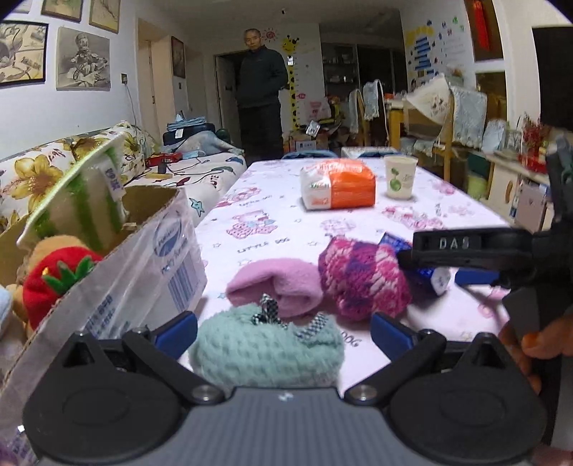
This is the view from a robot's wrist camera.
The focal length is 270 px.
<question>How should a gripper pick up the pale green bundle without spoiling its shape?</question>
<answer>Close gently around its sides and lift it slowly, without squeezing hard.</answer>
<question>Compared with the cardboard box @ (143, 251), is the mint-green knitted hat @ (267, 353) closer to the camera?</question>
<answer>yes</answer>
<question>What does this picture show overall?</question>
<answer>A black gripper with blue-tinted pads reaches toward soft, colourful bundled items on a table with a floral cloth, with an open box on the left and a person standing in the background.</answer>
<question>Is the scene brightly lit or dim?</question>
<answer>Brightly lit</answer>
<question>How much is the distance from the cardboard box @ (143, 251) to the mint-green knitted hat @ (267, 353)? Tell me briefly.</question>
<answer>0.093 m</answer>
